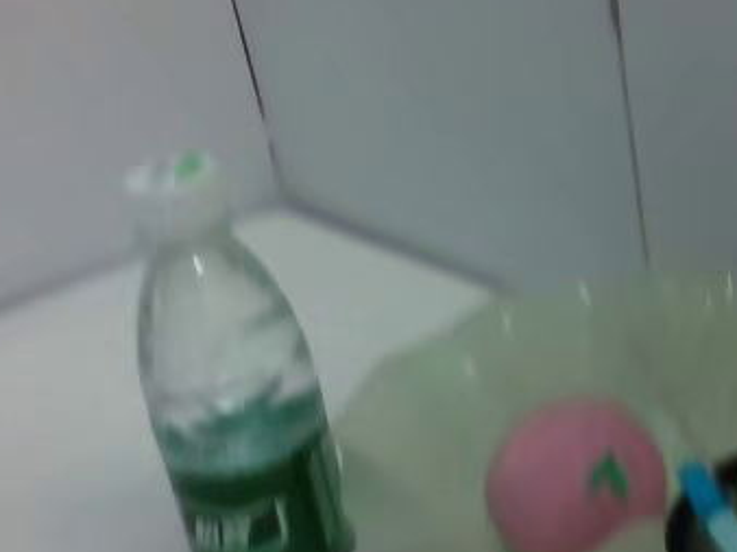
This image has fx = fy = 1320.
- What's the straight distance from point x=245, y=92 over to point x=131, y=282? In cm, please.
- Best guess: 15.8cm.
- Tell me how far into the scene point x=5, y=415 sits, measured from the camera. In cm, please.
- That's 72.9cm.
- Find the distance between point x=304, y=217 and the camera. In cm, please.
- Maybe 93.3cm.
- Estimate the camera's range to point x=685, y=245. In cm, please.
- It's roughly 59.1cm from the lens.
